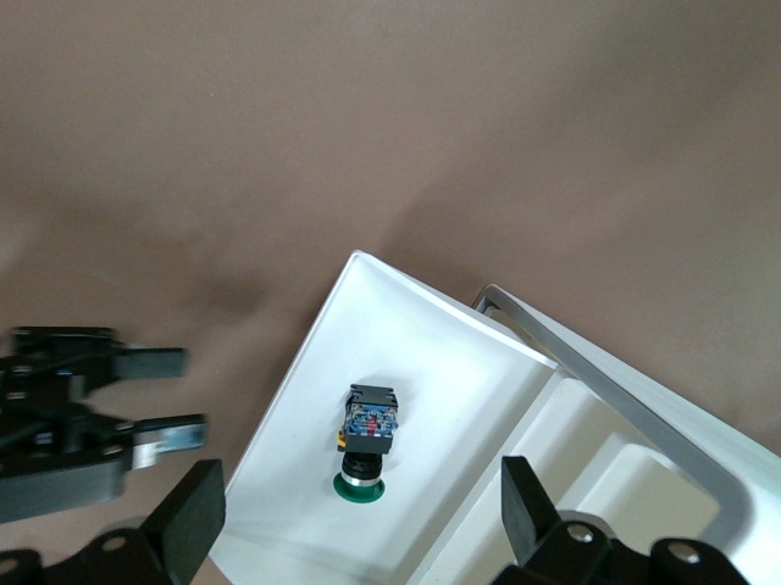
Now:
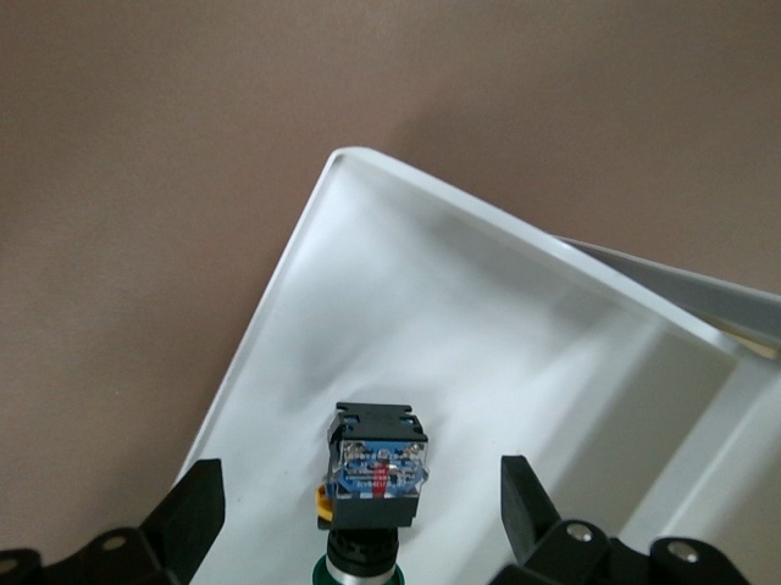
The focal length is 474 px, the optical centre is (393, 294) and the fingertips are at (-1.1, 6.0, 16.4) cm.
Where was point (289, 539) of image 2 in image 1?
[321, 463]
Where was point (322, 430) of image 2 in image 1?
[342, 400]
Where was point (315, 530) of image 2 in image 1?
[336, 453]
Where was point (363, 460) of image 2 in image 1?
[363, 414]
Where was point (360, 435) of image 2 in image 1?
[362, 401]
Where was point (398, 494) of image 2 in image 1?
[381, 434]
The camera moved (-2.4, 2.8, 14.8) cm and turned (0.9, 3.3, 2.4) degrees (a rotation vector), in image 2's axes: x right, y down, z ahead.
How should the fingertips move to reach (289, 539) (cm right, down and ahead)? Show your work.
Match in image 1: (321, 463)
Lens distortion: small
Without the rotation = (321, 463) rotated by (-0.9, -3.3, -2.4) degrees = (300, 477)
Shift in y = 477 - 539 = -62 px
Pixels from centre = 477 - 294 = 183 px
Depth = (focal length * move down - pixels from centre * move ahead) / shift = (474 * 2.8 - 183 * 14.8) / (-62) = (1327.2 - 2708.4) / (-62) = -1381.2 / (-62) = 22.3 cm
Right of the camera ≈ -4.9 cm
Down from the camera ≈ 11.7 cm
From the fingertips = (right, down, depth) - fingertips = (-4.9, 11.7, 22.3) - (-1.1, 6.0, 16.4) = (-3.8, 5.7, 5.9) cm
Between the fingers? no
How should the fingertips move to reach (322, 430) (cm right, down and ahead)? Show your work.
Match in image 1: (342, 400)
Lens distortion: small
Without the rotation = (342, 400) rotated by (-0.9, -3.3, -2.4) degrees = (319, 411)
Shift in y = 411 - 430 = -19 px
Pixels from centre = 411 - 294 = 117 px
Depth = (focal length * move down - pixels from centre * move ahead) / shift = (474 * 2.8 - 117 * 14.8) / (-19) = (1327.2 - 1731.6) / (-19) = -404.4 / (-19) = 21.3 cm
Right of the camera = (x - centre x) * depth / focal length = (322 - 393) * 21.3 / 474 = -3.2 cm
Down from the camera = (y - centre y) * depth / focal length = (430 - 294) * 21.3 / 474 = 6.1 cm
From the fingertips = (right, down, depth) - fingertips = (-3.2, 6.1, 21.3) - (-1.1, 6.0, 16.4) = (-2.1, 0.1, 4.9) cm
Between the fingers? no
